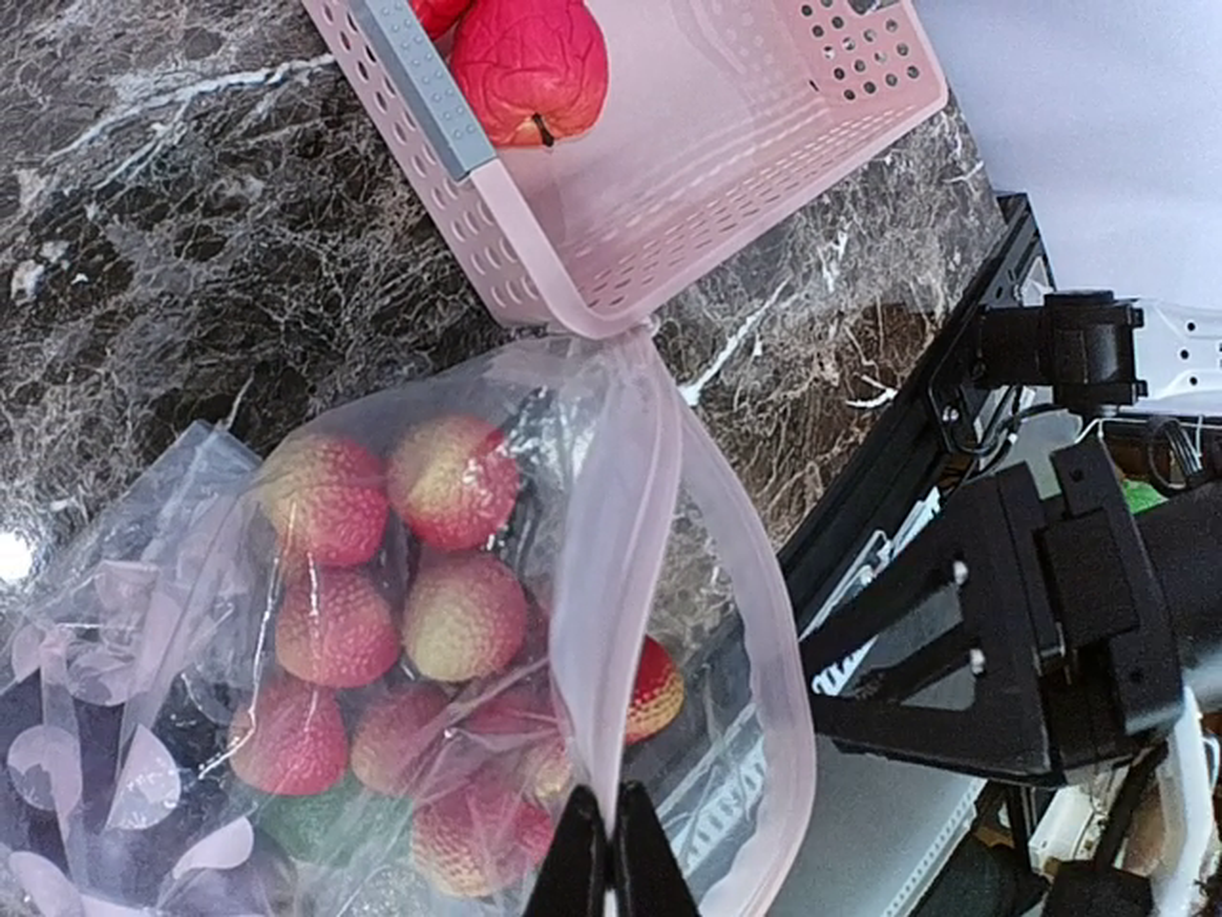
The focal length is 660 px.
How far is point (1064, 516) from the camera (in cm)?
11.6
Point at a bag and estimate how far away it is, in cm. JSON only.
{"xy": [325, 679], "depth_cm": 17.8}
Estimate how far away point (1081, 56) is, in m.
0.380
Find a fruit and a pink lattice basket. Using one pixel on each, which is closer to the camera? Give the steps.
Fruit: pixel (464, 612), depth ≈ 18.4 cm
Pink lattice basket: pixel (745, 104), depth ≈ 32.1 cm
Compare the depths: 18.4 < 32.1
Answer: fruit
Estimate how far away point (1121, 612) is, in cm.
9.6
